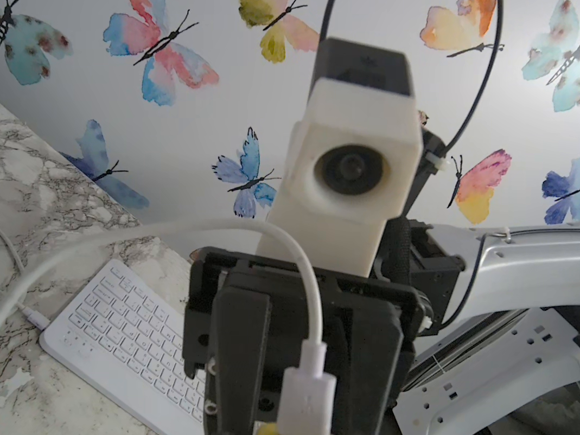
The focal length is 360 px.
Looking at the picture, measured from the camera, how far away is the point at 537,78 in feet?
1.867

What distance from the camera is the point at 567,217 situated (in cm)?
67.3

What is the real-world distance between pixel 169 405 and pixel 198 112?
39.3 centimetres

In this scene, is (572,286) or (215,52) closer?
(572,286)

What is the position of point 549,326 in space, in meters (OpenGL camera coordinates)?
(0.259, -0.103, -0.361)

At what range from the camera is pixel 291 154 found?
91 millimetres

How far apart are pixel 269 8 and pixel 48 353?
472 mm

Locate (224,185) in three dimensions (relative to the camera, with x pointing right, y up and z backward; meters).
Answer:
(-0.110, 0.048, -0.621)

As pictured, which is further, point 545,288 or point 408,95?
point 545,288

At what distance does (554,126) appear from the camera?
23.70 inches

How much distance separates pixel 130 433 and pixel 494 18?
65.2 centimetres

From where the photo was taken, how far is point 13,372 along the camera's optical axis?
273mm

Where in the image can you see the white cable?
[71, 248]

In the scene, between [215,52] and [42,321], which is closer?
[42,321]

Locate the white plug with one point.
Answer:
(308, 407)

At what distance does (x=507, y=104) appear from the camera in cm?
58.2

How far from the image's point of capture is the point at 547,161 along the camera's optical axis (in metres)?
0.626

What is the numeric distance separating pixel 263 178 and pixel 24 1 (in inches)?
15.29

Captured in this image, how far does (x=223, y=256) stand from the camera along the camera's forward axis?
0.143m
